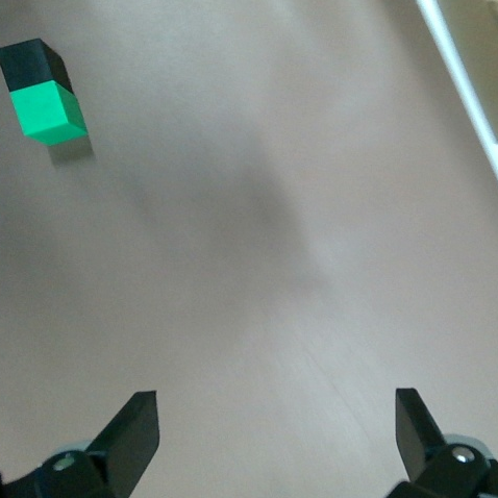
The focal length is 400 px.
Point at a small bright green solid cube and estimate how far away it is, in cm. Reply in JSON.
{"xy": [47, 109], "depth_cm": 30.4}
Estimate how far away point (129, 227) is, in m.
0.342
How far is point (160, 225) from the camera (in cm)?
34.4
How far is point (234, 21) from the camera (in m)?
0.352
